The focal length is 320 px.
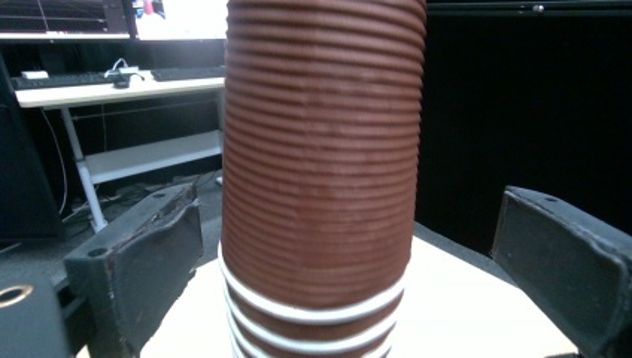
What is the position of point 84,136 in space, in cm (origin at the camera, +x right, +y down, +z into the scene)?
(-110.5, -20.1, 153.6)

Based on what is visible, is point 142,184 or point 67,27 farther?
point 142,184

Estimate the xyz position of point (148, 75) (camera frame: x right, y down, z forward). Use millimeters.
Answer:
(-757, -470, 1460)

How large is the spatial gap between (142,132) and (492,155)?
166.8cm

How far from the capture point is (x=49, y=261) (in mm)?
1423

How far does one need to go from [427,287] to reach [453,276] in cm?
5.6

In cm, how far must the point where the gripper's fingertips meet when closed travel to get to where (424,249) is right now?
51.6

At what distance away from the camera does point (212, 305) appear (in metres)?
0.452

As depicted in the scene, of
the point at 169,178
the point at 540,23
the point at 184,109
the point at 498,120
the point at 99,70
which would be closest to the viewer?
the point at 540,23

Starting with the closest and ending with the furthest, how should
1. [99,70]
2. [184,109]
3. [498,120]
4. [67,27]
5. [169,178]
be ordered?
[498,120] < [67,27] < [99,70] < [184,109] < [169,178]

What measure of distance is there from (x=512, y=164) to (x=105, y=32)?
5.811 feet

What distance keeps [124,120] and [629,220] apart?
81.15 inches

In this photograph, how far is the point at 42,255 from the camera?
4.765 ft

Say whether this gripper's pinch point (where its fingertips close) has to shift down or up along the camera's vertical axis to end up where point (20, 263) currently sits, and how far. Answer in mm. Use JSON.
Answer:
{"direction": "down", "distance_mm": 364}

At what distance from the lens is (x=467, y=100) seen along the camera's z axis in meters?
1.214

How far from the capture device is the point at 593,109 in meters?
0.941

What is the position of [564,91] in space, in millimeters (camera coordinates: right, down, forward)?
(764, -265, 978)

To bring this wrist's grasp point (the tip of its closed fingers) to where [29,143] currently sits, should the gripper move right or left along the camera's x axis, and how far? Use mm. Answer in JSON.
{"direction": "left", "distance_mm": 1057}

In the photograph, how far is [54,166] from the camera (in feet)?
5.142

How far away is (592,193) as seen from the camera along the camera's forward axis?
39.52 inches

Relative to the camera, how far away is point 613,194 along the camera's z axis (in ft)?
3.172

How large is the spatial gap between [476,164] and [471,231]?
0.999 feet

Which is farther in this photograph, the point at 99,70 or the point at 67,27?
the point at 99,70

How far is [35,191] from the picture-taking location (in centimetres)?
126.3

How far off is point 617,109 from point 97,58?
206.6 centimetres

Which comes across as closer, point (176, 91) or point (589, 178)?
point (589, 178)

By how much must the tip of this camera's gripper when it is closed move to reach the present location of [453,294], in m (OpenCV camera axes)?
(0.199, 0.168, 0.371)
